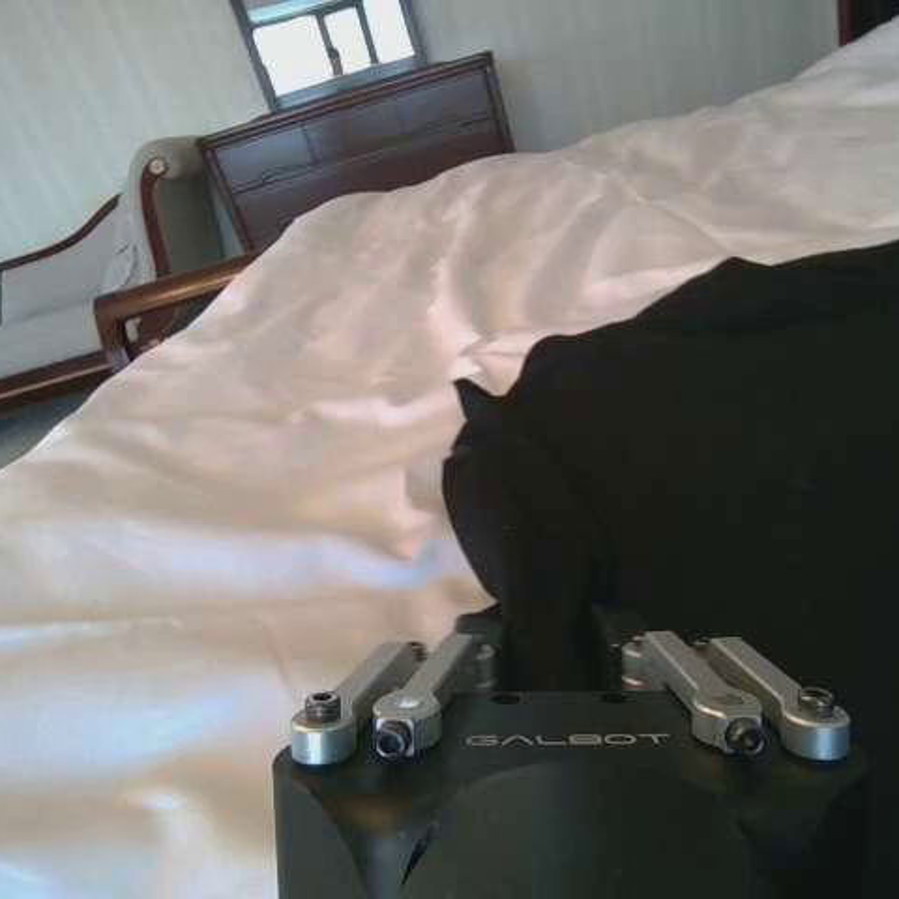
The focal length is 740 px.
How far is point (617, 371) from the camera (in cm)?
33.6
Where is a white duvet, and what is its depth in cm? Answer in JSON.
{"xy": [124, 613], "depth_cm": 25.3}
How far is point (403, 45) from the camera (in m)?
2.960
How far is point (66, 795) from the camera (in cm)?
19.0
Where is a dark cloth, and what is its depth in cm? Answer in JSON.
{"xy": [787, 459], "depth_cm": 25.9}
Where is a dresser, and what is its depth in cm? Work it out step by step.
Location: (383, 135)
Endpoints: (222, 197), (497, 88)
Span in the image = √((497 − 222)² + (197 − 88)²) = 296 px
True span ≈ 109.5 cm
Depth = focal length × true span / span in the image = 740 × 109.5 / 296 = 273.8 cm
